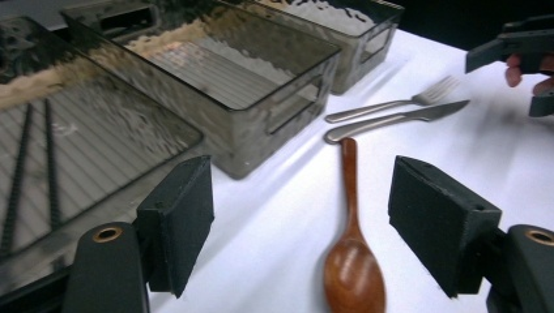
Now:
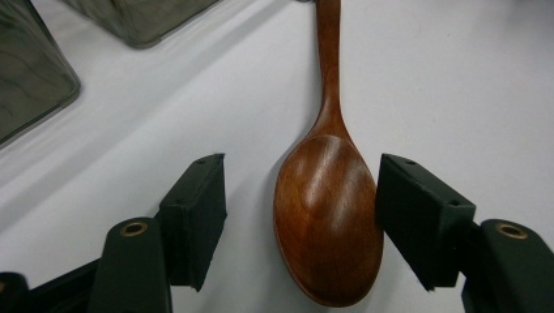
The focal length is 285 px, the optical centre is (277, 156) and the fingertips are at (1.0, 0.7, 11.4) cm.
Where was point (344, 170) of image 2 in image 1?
[362, 260]
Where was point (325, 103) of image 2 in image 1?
[349, 218]
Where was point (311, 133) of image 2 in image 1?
[342, 237]
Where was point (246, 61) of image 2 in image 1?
[300, 188]
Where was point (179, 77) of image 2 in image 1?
[261, 198]
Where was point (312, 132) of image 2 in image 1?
[343, 236]
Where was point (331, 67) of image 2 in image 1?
[351, 193]
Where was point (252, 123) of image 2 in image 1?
[306, 229]
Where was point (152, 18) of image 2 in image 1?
[245, 159]
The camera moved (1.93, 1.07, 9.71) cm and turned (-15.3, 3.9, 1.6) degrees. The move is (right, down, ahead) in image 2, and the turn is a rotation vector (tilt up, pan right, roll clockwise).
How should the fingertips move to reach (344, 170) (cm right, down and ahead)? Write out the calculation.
In image 1: (362, 260)
Lens distortion: small
Corrected for the turn = (362, 260) rotated by (15.3, -3.9, -1.6) degrees = (339, 177)
Parallax in y = 177 - 170 = 7 px, too small to triangulate
Estimated depth ~ 9.7 cm
Right of the camera = (x - centre x) * depth / focal length = (344 - 277) * 9.7 / 285 = 2.3 cm
Down from the camera = (y - centre y) * depth / focal length = (170 - 156) * 9.7 / 285 = 0.5 cm
Offset = (right, down, depth) - fingertips = (2.3, 0.5, 9.7) - (1.0, 0.7, 11.4) = (1.3, -0.2, -1.7) cm
Between the fingers? yes
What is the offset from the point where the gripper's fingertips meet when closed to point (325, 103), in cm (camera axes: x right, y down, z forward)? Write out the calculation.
In image 1: (349, 218)
Lens distortion: small
Corrected for the turn = (349, 218) rotated by (15.3, -3.9, -1.6) degrees = (328, 139)
Parallax in y = 139 - 103 = 36 px
Pixels from centre = 139 - 156 = -17 px
Depth = (focal length * move down - pixels from centre * move ahead) / parallax = (285 * 1.07 - (-17) * 9.71) / 36 = (304.95 - (-165.07)) / 36 = 470.02 / 36 = 13.1 cm
Right of the camera = (x - centre x) * depth / focal length = (325 - 277) * 13.1 / 285 = 2.2 cm
Down from the camera = (y - centre y) * depth / focal length = (103 - 156) * 13.1 / 285 = -2.4 cm
Offset = (right, down, depth) - fingertips = (2.2, -2.4, 13.1) - (1.0, 0.7, 11.4) = (1.2, -3.1, 1.7) cm
Between the fingers? no
